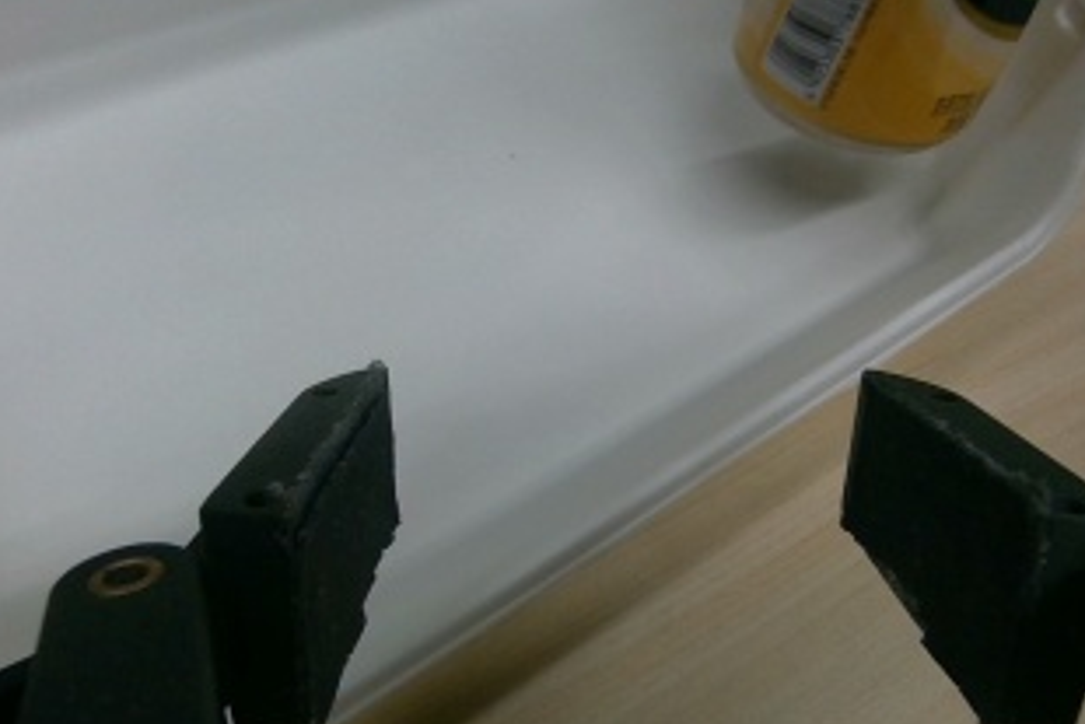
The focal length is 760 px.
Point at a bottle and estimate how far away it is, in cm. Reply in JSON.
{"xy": [880, 33], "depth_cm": 16.5}
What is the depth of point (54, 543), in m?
0.147
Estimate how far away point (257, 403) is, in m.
0.168
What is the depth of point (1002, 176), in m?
0.184
